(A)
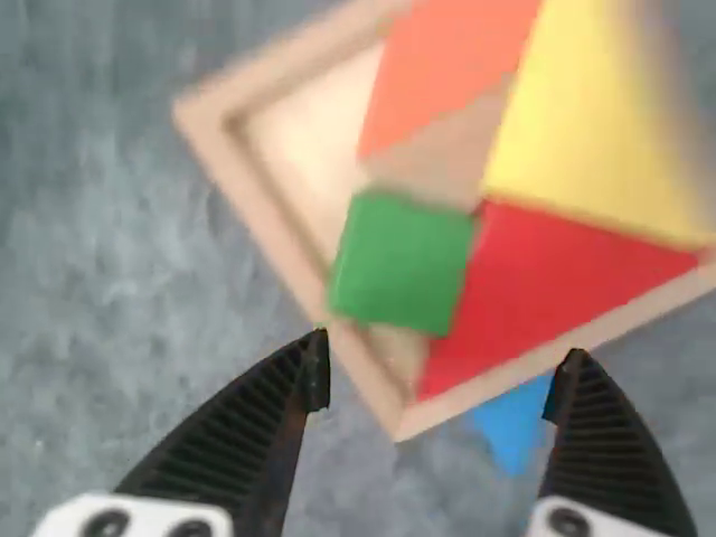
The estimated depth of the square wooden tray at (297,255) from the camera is 14.5 cm.
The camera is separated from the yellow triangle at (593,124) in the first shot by 13.7 cm.
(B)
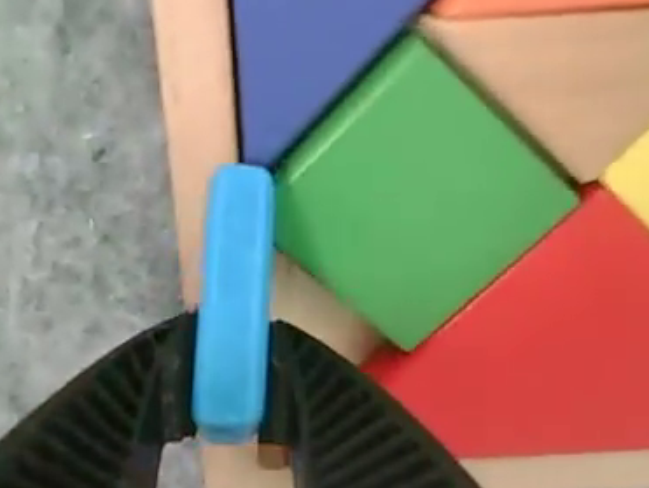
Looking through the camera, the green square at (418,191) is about 11.9 cm away.
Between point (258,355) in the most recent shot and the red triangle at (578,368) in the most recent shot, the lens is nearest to point (258,355) in the most recent shot.
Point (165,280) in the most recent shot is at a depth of 13.3 cm.
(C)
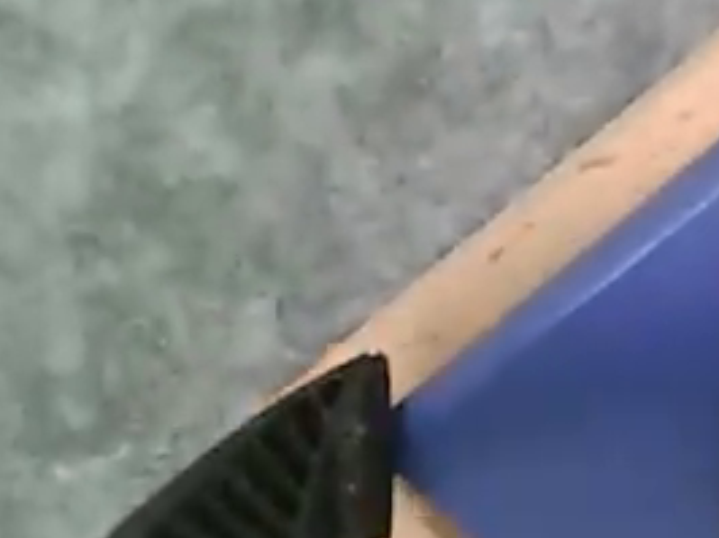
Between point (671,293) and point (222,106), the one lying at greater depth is point (222,106).
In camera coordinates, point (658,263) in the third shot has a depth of 11.5 cm.
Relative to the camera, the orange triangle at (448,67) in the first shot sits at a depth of 13.3 cm.
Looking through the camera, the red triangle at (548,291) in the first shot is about 14.9 cm away.
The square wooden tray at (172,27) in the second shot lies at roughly 10.7 cm from the camera.
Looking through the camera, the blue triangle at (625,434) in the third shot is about 12.1 cm away.
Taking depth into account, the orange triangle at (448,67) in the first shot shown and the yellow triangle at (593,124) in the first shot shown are 4.3 cm apart.
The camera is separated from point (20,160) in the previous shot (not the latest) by 12.1 cm.
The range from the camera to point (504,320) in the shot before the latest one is 13.0 cm.
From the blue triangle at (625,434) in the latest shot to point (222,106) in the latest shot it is 5.8 cm.
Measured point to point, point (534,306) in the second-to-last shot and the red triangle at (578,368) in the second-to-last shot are 1.5 cm apart.
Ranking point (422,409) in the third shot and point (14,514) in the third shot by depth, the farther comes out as point (14,514) in the third shot.
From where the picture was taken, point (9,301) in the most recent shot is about 14.9 cm away.
